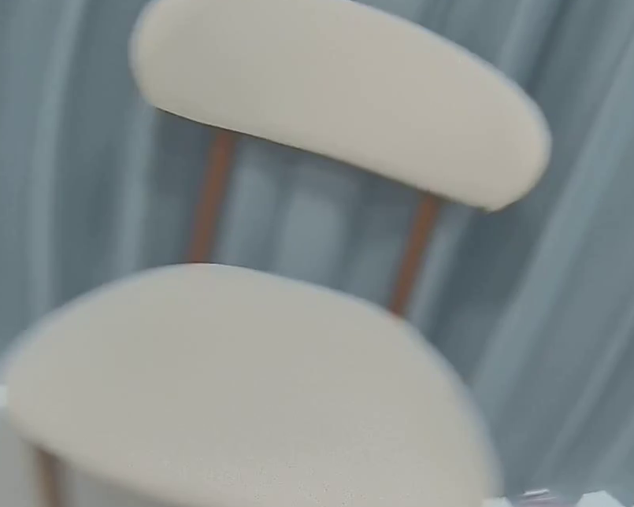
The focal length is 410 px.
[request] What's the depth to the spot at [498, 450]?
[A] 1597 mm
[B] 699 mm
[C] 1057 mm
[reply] [B]
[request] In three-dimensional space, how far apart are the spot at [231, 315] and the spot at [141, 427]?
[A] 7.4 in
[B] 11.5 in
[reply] [A]
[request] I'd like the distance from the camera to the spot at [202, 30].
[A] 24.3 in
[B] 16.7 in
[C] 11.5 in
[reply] [B]
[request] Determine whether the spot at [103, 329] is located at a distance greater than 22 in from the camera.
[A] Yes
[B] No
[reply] [B]
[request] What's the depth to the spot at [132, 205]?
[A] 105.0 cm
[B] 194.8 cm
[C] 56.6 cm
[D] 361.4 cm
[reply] [C]
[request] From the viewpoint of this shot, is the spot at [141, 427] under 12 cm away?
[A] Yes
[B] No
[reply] [B]
